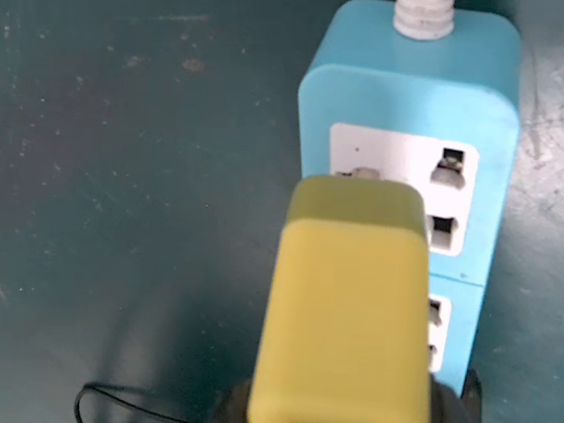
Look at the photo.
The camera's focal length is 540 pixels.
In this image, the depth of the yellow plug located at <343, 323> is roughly 8.1 cm.
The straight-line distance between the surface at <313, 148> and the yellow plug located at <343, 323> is 4.6 cm.
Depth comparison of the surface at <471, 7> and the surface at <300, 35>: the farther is the surface at <300, 35>.
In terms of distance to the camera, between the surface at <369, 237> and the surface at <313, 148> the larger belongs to the surface at <313, 148>.
